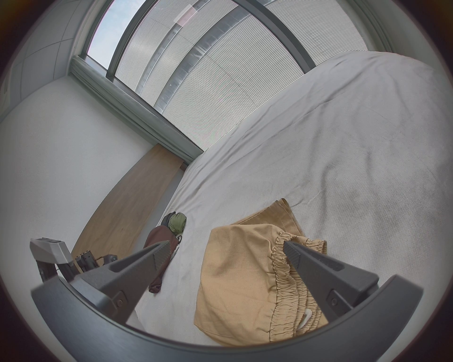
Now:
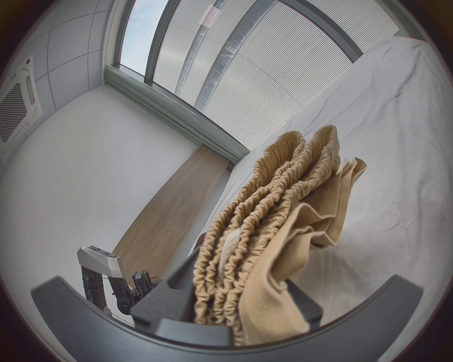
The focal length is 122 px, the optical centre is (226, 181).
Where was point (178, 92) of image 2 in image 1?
[140, 88]
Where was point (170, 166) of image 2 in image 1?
[123, 164]
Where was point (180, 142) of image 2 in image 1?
[135, 141]
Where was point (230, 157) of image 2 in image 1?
[184, 157]
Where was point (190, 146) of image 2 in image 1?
[145, 144]
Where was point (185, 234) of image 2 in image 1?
[139, 233]
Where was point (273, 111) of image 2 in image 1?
[225, 114]
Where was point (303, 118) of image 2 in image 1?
[248, 122]
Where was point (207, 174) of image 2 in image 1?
[160, 173]
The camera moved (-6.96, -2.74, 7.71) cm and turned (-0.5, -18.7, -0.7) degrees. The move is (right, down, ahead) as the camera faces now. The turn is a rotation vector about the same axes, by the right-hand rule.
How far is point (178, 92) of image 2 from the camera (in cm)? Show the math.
Same point in image 1: (140, 88)
Lens distortion: too large to triangulate
Depth by eye ≈ 120.4 cm
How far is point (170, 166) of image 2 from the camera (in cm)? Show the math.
Same point in image 1: (123, 164)
Lens distortion: too large to triangulate
Depth by eye ≈ 115.4 cm
